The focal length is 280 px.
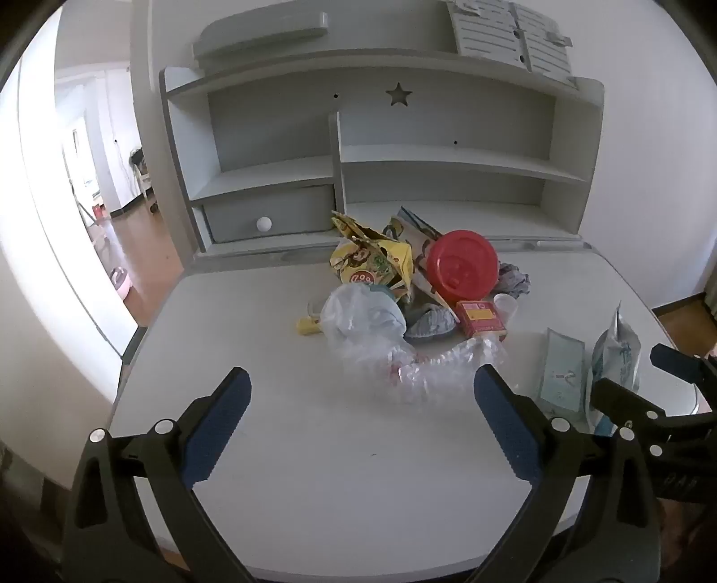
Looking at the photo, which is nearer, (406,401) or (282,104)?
(406,401)

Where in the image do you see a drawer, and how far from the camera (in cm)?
(268, 215), 41.9 cm

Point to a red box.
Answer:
[482,317]

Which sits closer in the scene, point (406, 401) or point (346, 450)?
point (346, 450)

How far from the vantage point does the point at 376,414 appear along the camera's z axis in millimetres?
212

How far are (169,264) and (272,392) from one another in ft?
6.915

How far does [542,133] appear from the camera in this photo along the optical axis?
43.3 cm

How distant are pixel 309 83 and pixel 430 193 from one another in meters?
0.329

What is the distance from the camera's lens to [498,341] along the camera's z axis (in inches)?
9.48

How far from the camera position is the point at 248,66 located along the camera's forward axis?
0.258m

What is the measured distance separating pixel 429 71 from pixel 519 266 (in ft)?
1.249

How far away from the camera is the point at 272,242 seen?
433 mm

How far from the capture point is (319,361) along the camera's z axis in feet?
0.841

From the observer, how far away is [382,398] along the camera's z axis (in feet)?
0.734

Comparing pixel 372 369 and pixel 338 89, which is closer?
pixel 372 369

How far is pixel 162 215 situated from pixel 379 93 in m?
0.574

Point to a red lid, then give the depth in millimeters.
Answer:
(461,265), 279 millimeters

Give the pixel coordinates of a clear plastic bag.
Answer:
(381, 340)

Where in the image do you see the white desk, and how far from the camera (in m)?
[313, 448], 0.189 m

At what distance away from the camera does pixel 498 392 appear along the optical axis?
8.4 cm

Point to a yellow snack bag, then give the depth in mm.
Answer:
(371, 260), 311 mm

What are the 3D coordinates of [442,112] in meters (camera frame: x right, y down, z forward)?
(0.157, -0.340, 0.426)

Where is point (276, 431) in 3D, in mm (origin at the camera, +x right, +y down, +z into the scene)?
(-69, 116, 201)
